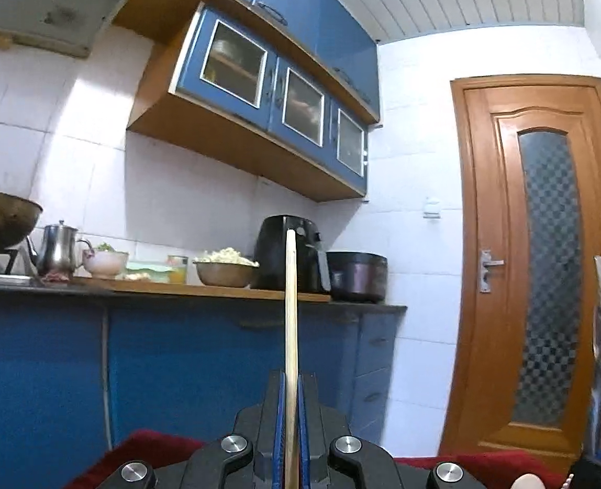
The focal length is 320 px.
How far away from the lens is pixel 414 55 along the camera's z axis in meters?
1.572

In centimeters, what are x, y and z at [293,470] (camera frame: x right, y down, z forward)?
(-0.2, 8.0, 9.6)

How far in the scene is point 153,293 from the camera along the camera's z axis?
1.629 feet

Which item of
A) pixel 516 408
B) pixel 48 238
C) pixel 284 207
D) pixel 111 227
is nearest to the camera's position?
pixel 48 238

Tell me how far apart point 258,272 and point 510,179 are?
3.775ft

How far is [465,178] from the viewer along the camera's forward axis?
1.324m

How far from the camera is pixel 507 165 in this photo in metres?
1.213

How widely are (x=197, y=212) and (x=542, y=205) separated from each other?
4.658 ft

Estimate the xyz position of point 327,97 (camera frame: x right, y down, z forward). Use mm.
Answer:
(121, -666, 1353)

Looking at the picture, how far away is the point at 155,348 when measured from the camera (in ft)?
1.660

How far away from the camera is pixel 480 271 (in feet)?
4.003

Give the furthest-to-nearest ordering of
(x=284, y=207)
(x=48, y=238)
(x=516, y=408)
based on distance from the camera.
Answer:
(x=284, y=207), (x=516, y=408), (x=48, y=238)

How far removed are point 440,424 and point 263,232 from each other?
112.8 centimetres

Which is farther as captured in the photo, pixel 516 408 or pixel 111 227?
pixel 516 408

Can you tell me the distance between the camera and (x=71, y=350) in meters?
0.385

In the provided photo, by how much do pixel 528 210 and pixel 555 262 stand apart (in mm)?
247

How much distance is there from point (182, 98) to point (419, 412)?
1516 millimetres

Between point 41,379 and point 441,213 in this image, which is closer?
point 41,379

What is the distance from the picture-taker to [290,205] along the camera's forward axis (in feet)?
5.272

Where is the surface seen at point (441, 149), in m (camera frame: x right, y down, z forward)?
(0.673, -0.478, 1.417)

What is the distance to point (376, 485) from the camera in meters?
0.057

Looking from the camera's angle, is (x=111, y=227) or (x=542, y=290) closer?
(x=111, y=227)

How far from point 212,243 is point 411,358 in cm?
99.3
